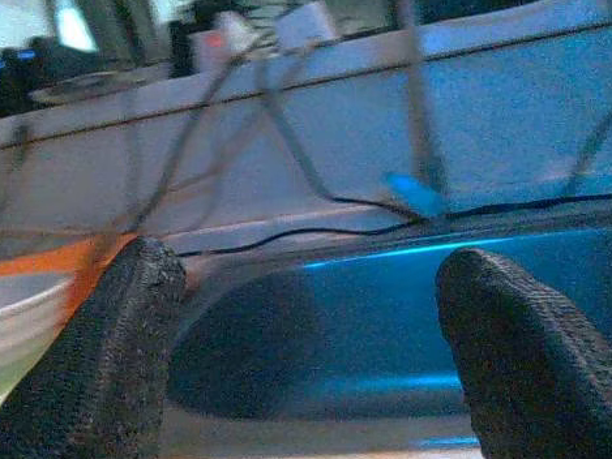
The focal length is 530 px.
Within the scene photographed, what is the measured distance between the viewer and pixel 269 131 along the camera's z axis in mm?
639

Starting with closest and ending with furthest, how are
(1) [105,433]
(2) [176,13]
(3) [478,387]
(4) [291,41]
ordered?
(1) [105,433] < (3) [478,387] < (4) [291,41] < (2) [176,13]

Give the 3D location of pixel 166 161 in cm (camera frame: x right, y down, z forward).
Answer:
(-17.6, -8.6, 65.5)

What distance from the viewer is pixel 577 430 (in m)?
0.064

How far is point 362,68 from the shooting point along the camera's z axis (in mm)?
595

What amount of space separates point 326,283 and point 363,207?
118mm

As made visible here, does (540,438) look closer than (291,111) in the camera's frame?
Yes

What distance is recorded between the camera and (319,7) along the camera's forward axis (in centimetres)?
57.6

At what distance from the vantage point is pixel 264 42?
2.015 ft

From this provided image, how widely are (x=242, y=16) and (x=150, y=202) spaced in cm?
25.9

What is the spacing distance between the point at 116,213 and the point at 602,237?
0.555 metres

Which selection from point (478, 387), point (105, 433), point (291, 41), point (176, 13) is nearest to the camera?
point (105, 433)

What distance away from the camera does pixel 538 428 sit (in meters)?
0.071

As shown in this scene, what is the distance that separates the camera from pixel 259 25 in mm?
639

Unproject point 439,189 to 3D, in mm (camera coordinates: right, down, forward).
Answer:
(143, -42, 584)

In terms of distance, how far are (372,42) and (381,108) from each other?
0.244ft

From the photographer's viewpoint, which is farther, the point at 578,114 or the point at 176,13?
the point at 176,13

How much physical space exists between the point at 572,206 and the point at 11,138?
0.692m

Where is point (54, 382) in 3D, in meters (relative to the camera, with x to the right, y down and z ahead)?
(-0.031, 0.019, 0.063)

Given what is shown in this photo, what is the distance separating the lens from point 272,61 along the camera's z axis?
59.7 cm

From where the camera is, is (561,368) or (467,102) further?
(467,102)

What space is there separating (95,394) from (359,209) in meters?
0.582

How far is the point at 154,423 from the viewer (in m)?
0.081
